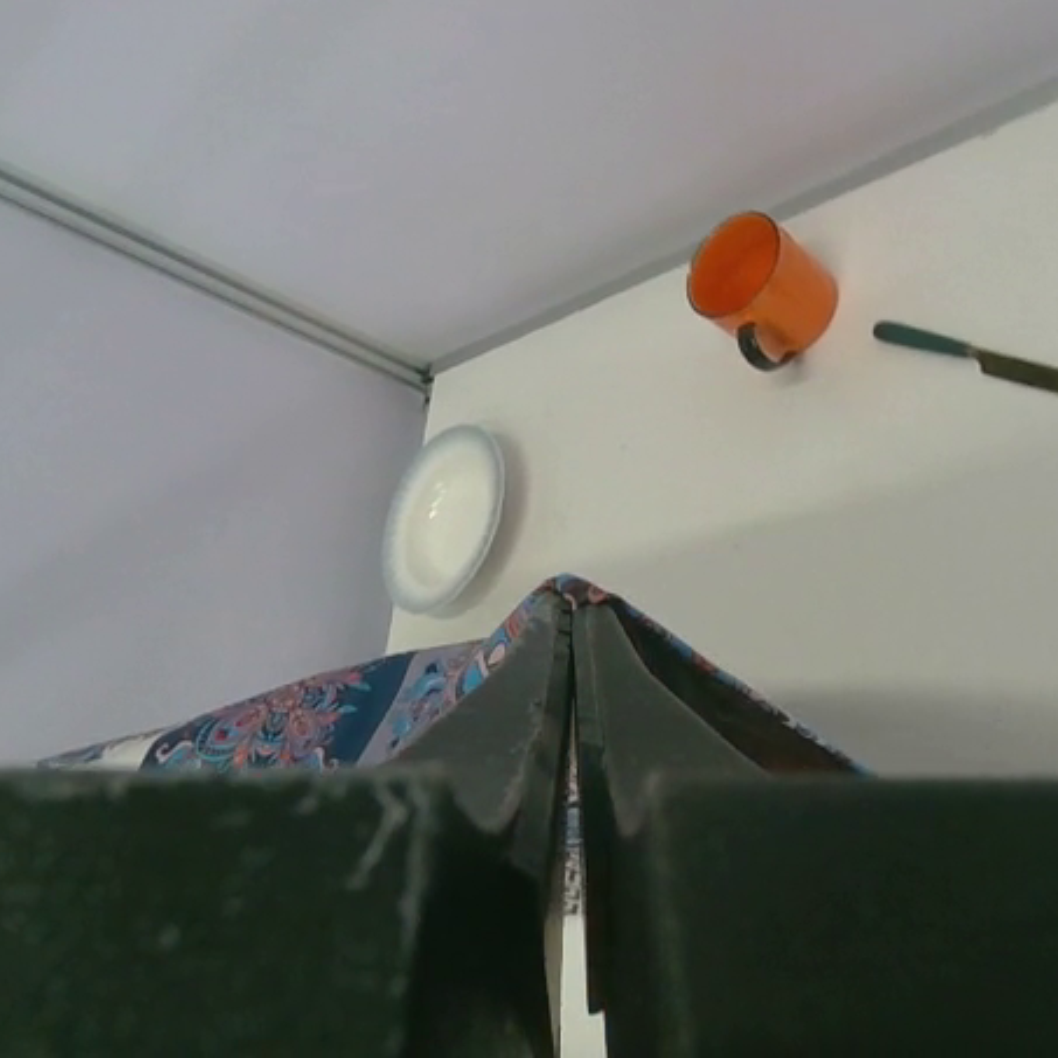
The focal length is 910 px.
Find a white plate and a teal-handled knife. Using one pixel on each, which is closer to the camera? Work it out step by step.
White plate: pixel (447, 503), depth ≈ 100.7 cm
Teal-handled knife: pixel (1003, 367), depth ≈ 59.5 cm
Comparison: 59.5 < 100.7
Answer: teal-handled knife
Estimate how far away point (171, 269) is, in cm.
98.9
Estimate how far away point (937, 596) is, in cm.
58.0
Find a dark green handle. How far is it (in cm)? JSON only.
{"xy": [893, 332], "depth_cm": 66.4}
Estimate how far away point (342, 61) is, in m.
0.705
